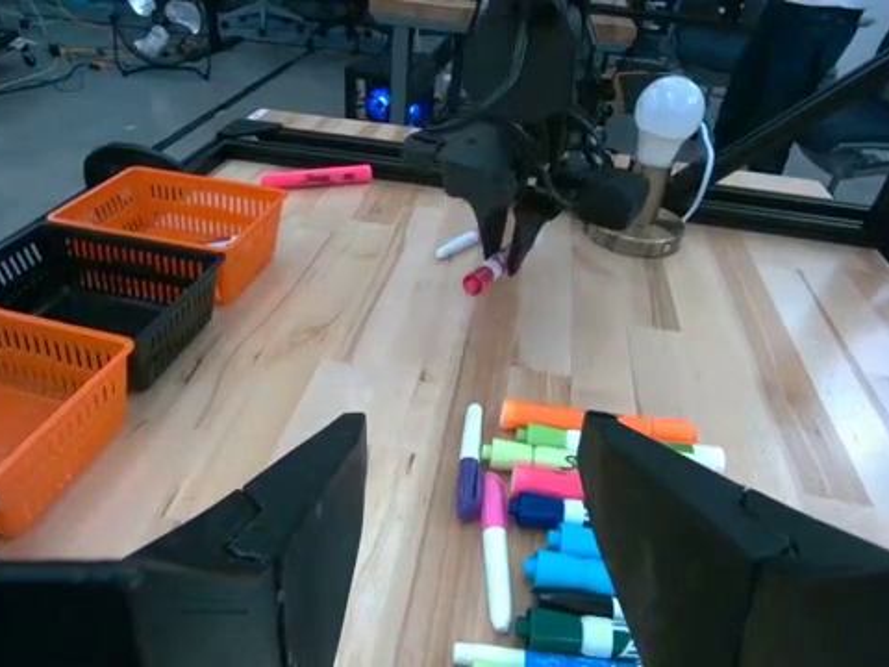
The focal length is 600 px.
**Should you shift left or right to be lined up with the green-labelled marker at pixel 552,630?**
Right.

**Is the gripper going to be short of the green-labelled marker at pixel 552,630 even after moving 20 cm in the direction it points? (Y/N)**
N.

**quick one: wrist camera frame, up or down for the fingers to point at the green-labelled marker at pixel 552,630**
Down.

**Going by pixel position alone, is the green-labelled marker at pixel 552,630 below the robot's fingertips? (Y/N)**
Y.

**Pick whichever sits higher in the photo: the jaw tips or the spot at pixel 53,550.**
The jaw tips.

